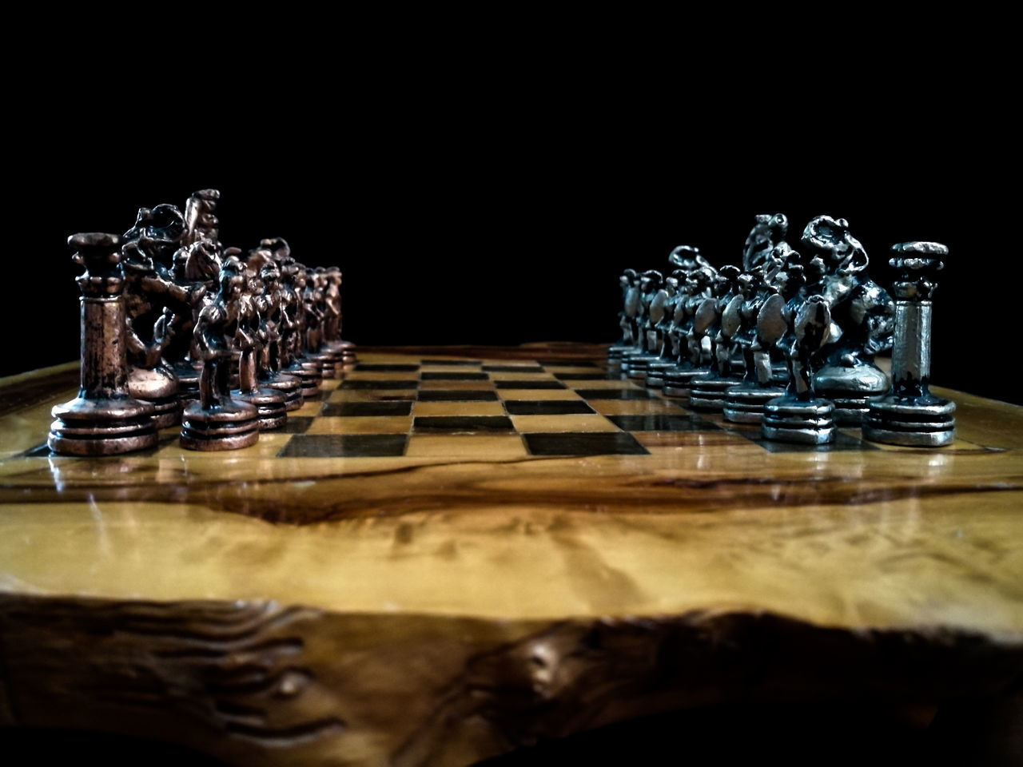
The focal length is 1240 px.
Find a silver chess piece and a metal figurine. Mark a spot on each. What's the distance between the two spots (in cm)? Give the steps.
Silver chess piece: pixel (913, 357), depth ≈ 33.1 cm
Metal figurine: pixel (153, 307), depth ≈ 36.4 cm
Difference in the image plane ≈ 21.2 cm
Depth difference = 36.4 - 33.1 = 3.3 cm
Straight-line distance = sqrt(difference in the image plane^2 + depth difference^2) = sqrt(21.2^2 + 3.3^2) = 21.5 cm
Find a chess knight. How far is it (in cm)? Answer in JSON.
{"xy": [849, 320], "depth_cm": 36.4}
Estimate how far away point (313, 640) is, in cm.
22.5
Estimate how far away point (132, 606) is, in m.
0.227
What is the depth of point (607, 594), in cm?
23.1
